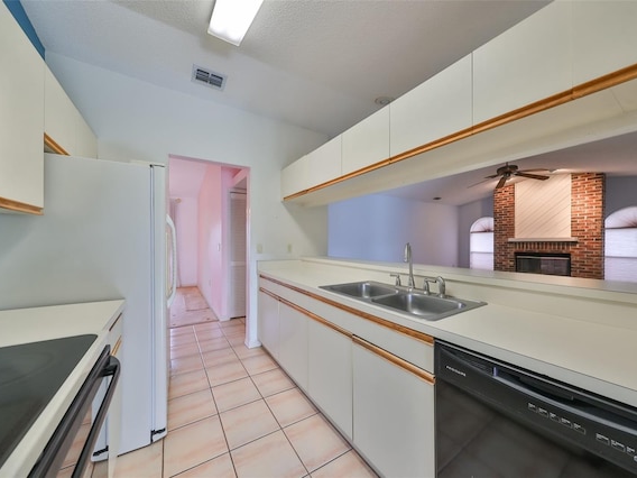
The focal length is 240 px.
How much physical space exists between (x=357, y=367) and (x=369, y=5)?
2.17 meters

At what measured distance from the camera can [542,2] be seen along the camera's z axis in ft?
4.87

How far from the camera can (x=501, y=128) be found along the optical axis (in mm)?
1160

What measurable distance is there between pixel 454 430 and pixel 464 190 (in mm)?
5606

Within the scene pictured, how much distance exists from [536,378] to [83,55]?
135 inches

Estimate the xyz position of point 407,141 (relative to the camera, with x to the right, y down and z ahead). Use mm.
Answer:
(550, -603, 1521)

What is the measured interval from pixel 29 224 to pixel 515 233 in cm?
699

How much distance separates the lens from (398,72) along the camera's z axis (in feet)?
7.07

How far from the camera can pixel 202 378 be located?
2.22 metres

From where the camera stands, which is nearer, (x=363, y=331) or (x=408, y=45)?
(x=363, y=331)

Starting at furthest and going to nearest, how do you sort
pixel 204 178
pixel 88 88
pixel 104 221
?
pixel 204 178 > pixel 88 88 > pixel 104 221

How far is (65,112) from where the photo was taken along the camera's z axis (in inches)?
59.4

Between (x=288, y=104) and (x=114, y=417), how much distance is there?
2901 mm

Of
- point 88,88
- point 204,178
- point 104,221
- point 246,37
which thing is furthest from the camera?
point 204,178

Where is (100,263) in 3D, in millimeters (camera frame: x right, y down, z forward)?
(-1267, 139, 1402)

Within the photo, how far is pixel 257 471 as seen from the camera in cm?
133

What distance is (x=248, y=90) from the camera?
2.43m

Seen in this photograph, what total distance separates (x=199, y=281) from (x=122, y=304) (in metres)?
5.67

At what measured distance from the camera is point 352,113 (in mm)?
2926

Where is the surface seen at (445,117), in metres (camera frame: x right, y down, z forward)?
(0.68, -0.65, 1.31)

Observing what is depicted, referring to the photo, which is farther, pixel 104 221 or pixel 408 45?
pixel 408 45

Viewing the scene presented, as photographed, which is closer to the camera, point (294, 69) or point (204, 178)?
point (294, 69)

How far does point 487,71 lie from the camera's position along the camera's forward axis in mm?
1135
